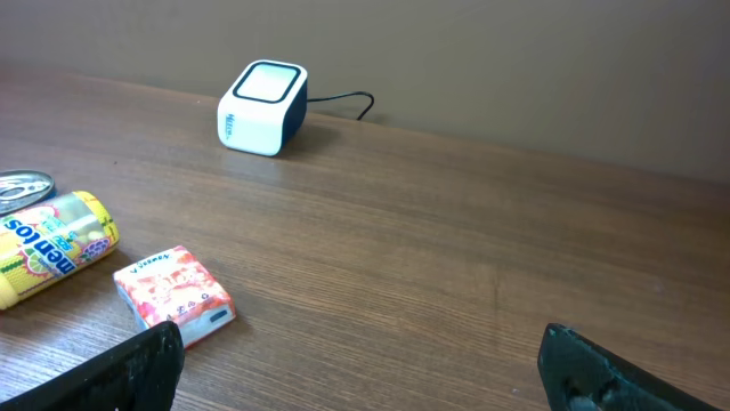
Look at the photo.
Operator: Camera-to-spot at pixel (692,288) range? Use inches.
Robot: 13.6 inches
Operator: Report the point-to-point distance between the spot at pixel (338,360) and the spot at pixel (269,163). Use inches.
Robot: 11.1 inches
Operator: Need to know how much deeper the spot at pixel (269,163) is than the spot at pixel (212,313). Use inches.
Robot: 8.5 inches
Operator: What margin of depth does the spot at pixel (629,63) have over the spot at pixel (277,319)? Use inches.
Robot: 8.4 inches
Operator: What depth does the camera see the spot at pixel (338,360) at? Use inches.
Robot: 10.0 inches
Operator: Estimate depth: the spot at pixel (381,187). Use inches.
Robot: 17.5 inches
